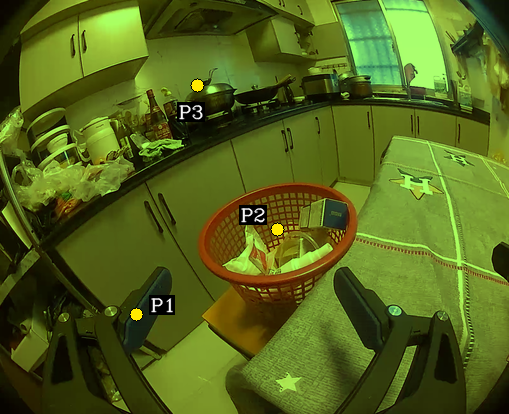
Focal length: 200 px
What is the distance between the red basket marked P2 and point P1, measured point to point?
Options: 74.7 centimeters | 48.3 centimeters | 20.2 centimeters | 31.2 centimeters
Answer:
31.2 centimeters
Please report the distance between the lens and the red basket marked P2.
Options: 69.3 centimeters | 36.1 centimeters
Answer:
36.1 centimeters
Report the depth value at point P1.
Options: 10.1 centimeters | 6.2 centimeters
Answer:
6.2 centimeters
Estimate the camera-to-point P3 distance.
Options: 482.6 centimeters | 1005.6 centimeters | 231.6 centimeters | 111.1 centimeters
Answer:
111.1 centimeters
